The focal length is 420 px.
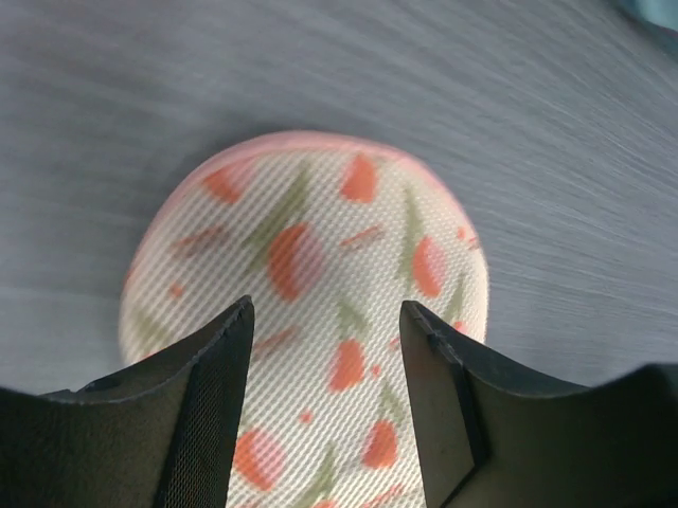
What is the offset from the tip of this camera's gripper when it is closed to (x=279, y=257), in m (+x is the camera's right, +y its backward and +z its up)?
(-0.020, -0.011, 0.018)

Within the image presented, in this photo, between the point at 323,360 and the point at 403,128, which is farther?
the point at 403,128

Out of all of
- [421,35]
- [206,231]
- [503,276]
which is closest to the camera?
[206,231]

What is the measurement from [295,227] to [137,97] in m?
0.09

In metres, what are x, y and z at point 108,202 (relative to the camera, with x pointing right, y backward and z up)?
(-0.098, -0.174, 0.023)

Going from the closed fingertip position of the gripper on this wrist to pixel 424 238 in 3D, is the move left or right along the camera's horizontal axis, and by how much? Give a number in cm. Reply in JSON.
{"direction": "right", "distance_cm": 4.2}

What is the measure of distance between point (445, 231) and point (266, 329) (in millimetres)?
97

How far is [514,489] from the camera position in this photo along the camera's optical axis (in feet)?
0.21

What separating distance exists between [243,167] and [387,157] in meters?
0.06

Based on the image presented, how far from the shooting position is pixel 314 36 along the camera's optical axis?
7.94 inches

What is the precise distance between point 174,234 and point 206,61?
0.272ft

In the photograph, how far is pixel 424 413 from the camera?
0.11m

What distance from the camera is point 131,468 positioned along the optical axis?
59 mm

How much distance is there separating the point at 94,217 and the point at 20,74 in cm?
5.8

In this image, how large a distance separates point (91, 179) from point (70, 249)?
0.03 m

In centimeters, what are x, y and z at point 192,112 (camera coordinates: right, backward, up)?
(-6.5, -18.3, 6.4)

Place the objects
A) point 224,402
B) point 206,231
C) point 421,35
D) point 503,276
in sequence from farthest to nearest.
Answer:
1. point 503,276
2. point 421,35
3. point 206,231
4. point 224,402

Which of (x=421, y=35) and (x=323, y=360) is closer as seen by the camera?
(x=323, y=360)

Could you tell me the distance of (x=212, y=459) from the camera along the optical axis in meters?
0.10

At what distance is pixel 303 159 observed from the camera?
0.544ft

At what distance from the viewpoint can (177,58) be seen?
0.580 ft

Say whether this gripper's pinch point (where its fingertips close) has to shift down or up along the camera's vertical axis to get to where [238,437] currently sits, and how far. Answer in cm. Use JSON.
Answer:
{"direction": "down", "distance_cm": 5.4}

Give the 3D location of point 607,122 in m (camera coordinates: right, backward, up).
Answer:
(0.207, -0.318, 0.104)

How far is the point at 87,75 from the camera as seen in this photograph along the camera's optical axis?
6.43 inches

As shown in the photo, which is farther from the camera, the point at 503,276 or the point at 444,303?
the point at 503,276

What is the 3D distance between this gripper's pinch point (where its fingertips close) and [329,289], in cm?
1.9

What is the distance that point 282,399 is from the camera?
0.544 ft
